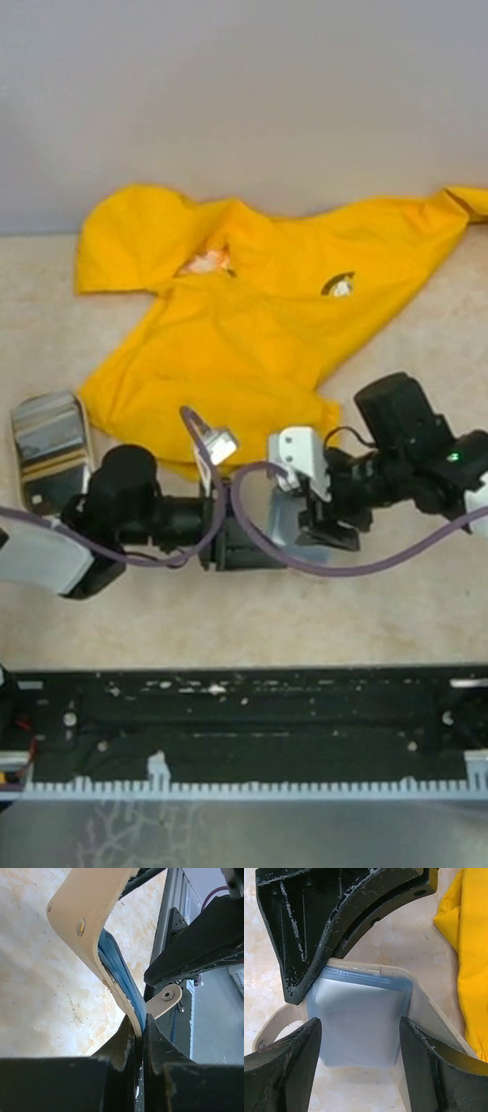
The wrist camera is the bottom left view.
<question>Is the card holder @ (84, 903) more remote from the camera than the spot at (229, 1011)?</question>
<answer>No</answer>
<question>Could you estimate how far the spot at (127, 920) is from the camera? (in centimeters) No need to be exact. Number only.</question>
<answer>34</answer>
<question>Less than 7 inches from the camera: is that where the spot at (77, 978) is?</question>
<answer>No</answer>
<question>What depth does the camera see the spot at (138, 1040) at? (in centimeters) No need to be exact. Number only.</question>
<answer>10</answer>
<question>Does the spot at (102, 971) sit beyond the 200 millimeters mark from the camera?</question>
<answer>No</answer>
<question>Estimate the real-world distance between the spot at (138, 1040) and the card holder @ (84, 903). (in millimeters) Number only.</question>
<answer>67</answer>
